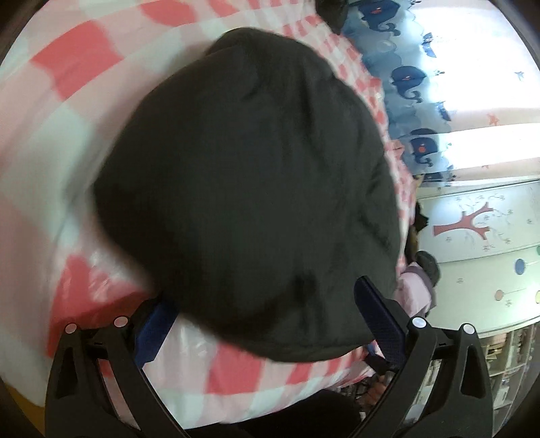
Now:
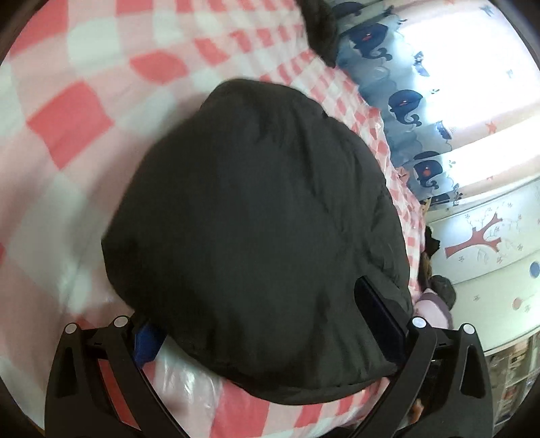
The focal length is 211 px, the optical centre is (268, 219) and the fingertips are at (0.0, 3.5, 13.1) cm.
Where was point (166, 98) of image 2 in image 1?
[176, 39]
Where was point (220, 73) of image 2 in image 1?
[228, 24]
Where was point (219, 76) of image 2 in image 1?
[227, 26]
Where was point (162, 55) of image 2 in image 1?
[173, 2]
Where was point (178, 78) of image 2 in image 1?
[187, 23]
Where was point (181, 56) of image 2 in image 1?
[192, 5]
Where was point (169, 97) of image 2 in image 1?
[179, 39]
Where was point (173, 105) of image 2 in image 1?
[182, 46]
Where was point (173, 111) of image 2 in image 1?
[182, 51]
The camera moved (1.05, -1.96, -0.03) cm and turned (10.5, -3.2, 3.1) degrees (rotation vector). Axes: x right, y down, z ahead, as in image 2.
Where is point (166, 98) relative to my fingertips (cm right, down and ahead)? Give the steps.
Match in image 1: (176, 39)
Lens distortion: too large to triangulate
Depth: about 15.0 cm
Right of the camera: about -9.2 cm
Down from the camera: about -11.0 cm
From the fingertips = (right, down, depth) - fingertips = (-9.2, -11.0, 15.0) - (0.0, 3.5, 13.1) = (-9.2, -14.5, 1.9) cm
Between the fingers? no
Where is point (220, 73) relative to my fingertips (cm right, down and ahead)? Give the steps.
Match in image 1: (228, 24)
Lens distortion: too large to triangulate
Depth: about 22.3 cm
Right of the camera: about -6.4 cm
Down from the camera: about -19.4 cm
From the fingertips = (right, down, depth) - fingertips = (-6.4, -19.4, 22.3) - (0.0, 3.5, 13.1) = (-6.4, -22.9, 9.2) cm
Between the fingers? no
